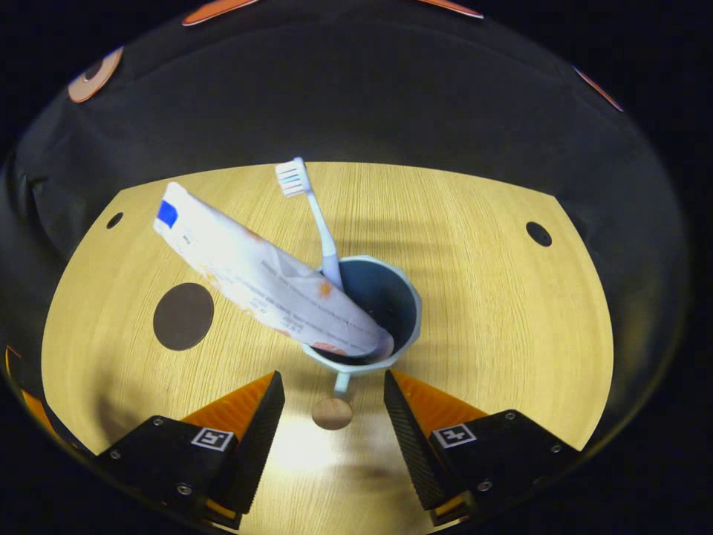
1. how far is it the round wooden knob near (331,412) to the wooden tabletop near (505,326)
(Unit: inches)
9.0 in.
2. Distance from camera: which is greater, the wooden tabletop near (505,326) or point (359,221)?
Point (359,221).
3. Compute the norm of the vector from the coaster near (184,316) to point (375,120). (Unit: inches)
15.4 in.
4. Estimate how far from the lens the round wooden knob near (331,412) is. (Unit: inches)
3.8 in.
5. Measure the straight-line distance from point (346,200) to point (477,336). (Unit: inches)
10.4 in.
